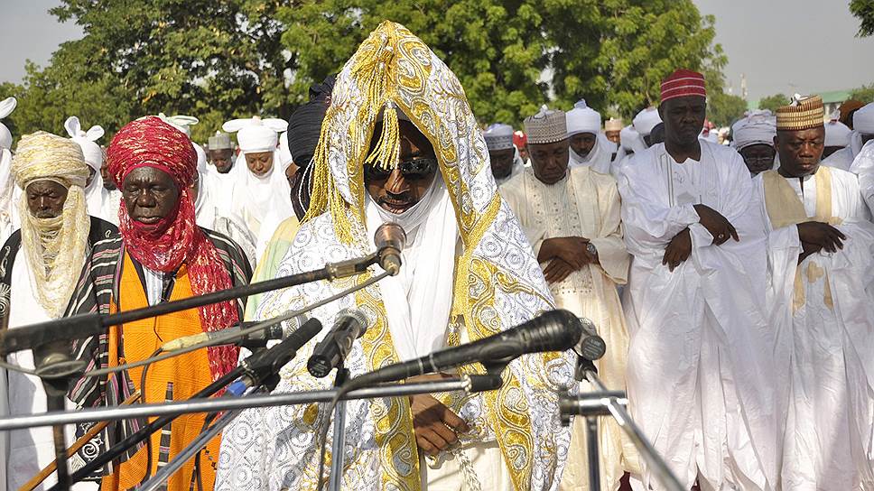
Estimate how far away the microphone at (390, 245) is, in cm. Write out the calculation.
Opposite edges: (398, 224), (388, 274)
True span across the view ~ 12.0 cm
Span in pixels = sqrt((398 - 388)**2 + (274 - 224)**2) = 51 px
Focal length ~ 930 px
Distance = focal length * true span / span in pixels = 930 * 12.0 / 51 = 218.8 cm
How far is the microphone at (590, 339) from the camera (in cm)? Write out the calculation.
Opposite edges: (588, 319), (588, 360)
True span across the view ~ 9.0 cm
Span in pixels = 360 - 319 = 41 px
Distance = focal length * true span / span in pixels = 930 * 9.0 / 41 = 204.1 cm
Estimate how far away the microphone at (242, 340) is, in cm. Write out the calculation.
Opposite edges: (160, 350), (302, 322)
True span across the view ~ 33.3 cm
Span in pixels = sqrt((302 - 160)**2 + (350 - 322)**2) = 145 px
Distance = focal length * true span / span in pixels = 930 * 33.3 / 145 = 213.6 cm
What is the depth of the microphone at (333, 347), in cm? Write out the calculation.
Opposite edges: (360, 310), (315, 377)
True span across the view ~ 17.0 cm
Span in pixels = sqrt((360 - 315)**2 + (377 - 310)**2) = 81 px
Distance = focal length * true span / span in pixels = 930 * 17.0 / 81 = 195.2 cm
